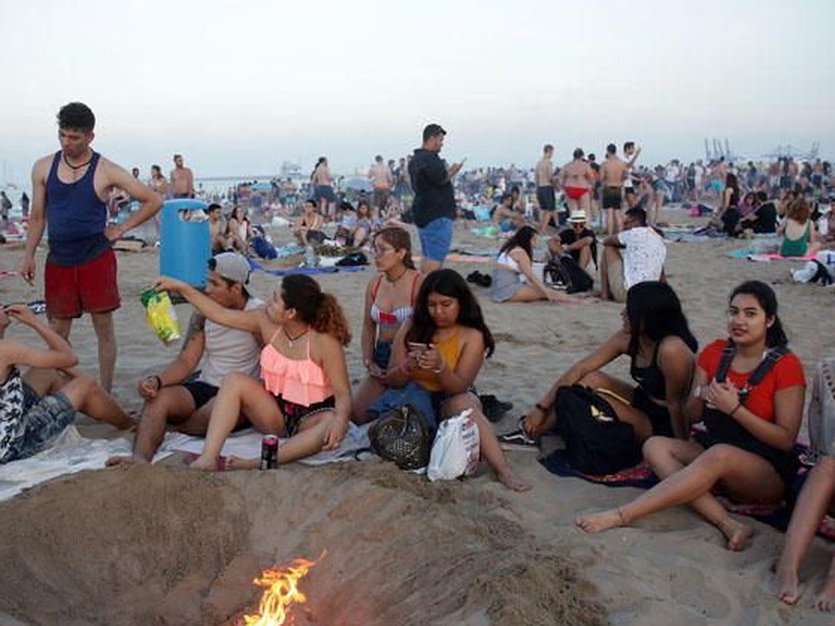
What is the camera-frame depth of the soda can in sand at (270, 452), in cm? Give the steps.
Edge pixels: (271, 434), (269, 469)
Physical size across the view ≈ 19.5 cm
Size in the image = √((271 - 269)² + (469 - 434)²) = 35 px
Focal length ≈ 770 px
Depth = focal length × physical size / size in the image = 770 × 19.5 / 35 = 429.0 cm
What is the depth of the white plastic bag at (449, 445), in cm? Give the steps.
Edge pixels: (453, 416), (453, 480)
Physical size across the view ≈ 35.0 cm
Size in the image = 480 - 416 = 64 px
Depth = focal length × physical size / size in the image = 770 × 35.0 / 64 = 421.1 cm
